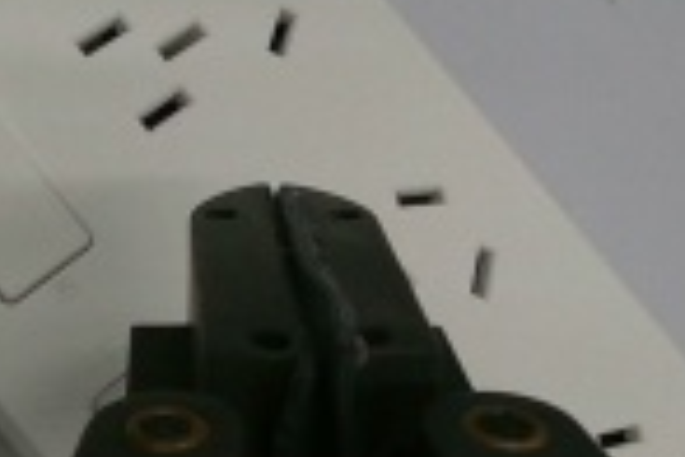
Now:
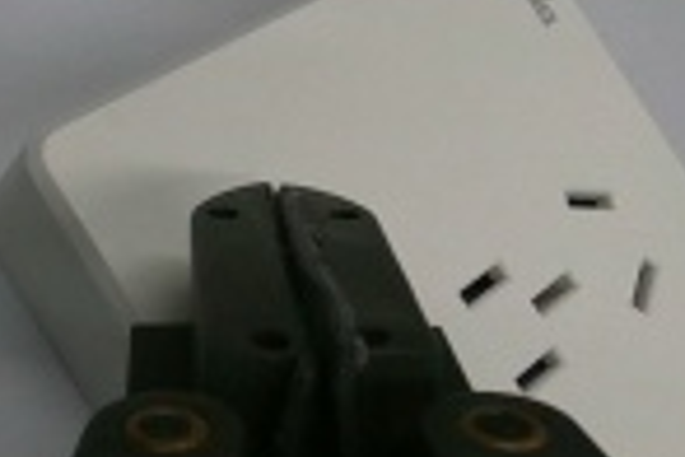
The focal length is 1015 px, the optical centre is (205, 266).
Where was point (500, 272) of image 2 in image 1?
[126, 26]
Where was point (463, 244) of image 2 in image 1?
[84, 2]
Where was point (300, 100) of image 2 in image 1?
out of view
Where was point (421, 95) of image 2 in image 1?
out of view
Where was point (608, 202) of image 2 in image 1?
out of view
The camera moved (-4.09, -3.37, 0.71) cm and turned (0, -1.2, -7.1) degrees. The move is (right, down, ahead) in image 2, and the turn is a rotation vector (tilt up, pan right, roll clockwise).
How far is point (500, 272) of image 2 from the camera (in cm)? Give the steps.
Match in image 1: (126, 26)
Lens distortion: small
With the camera's turn undone = (126, 26) rotated by (0, 1.2, 7.1) degrees = (178, 20)
Parallax in x = 178 - 500 = -322 px
Pixels from centre = 178 - 205 = -27 px
Depth = (focal length * move right - pixels from centre * move ahead) / parallax = (1015 * (-4.09) - (-27) * 0.71) / (-322) = (-4151.35 - (-19.17)) / (-322) = -4132.18 / (-322) = 12.8 cm
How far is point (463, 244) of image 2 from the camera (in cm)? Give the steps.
Match in image 1: (84, 2)
Lens distortion: small
With the camera's turn undone = (84, 2) rotated by (0, 1.2, 7.1) degrees = (139, -9)
Parallax in x = 139 - 463 = -324 px
Pixels from centre = 139 - 205 = -66 px
Depth = (focal length * move right - pixels from centre * move ahead) / parallax = (1015 * (-4.09) - (-66) * 0.71) / (-324) = (-4151.35 - (-46.86)) / (-324) = -4104.49 / (-324) = 12.7 cm
